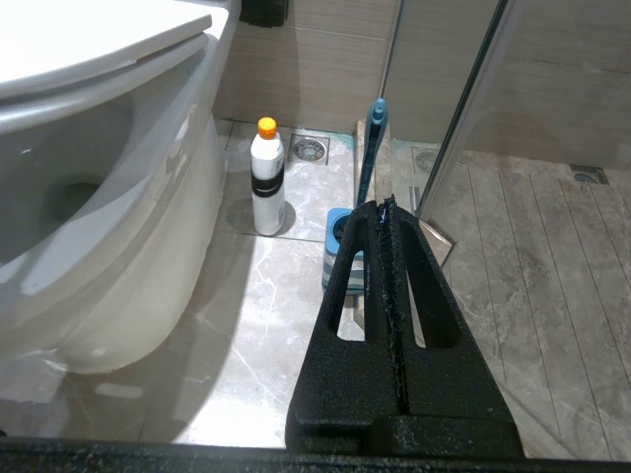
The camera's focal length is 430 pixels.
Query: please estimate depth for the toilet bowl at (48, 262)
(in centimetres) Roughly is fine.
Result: It's about 39 centimetres away.
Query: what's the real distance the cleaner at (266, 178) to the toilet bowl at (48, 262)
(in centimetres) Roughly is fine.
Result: approx 43 centimetres
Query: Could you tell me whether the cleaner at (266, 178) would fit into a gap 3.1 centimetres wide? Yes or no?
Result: no
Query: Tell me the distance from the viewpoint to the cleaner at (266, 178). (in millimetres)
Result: It's 776 millimetres away.
